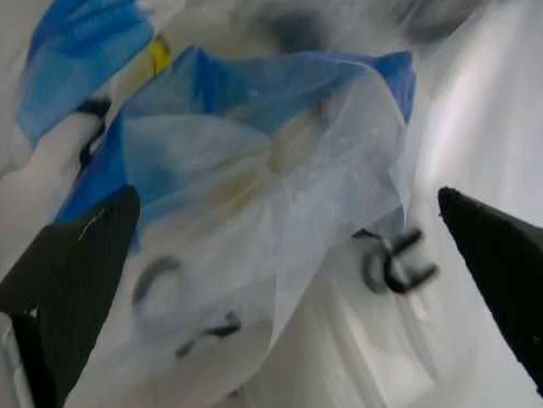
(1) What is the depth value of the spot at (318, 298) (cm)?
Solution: 23.5 centimetres
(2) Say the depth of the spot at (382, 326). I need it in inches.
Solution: 8.6 inches
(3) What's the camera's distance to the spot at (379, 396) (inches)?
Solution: 8.6 inches
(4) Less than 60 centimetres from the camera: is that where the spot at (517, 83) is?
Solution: yep
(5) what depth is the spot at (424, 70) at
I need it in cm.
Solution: 23.6 centimetres
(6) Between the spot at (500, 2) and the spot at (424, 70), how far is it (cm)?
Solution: 4.7 centimetres
